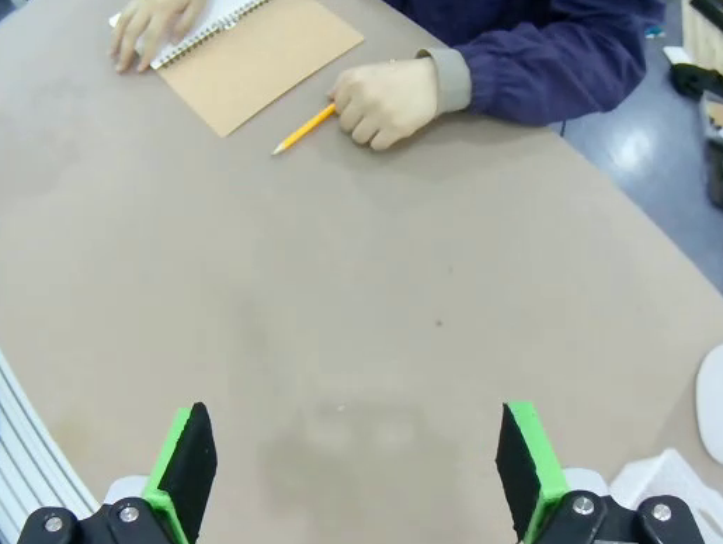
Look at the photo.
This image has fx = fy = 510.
Operator: Can you tell how far the surface at (267, 366) is from the camera (centimetres)?
Robot: 43.7 centimetres.
Operator: Distance from camera to the surface at (208, 539): does it exceed 71 centimetres? Yes or no?
Robot: No.
Operator: Along the viewing direction, how far away is the surface at (25, 307) (centimetres)?
Robot: 44.6 centimetres.
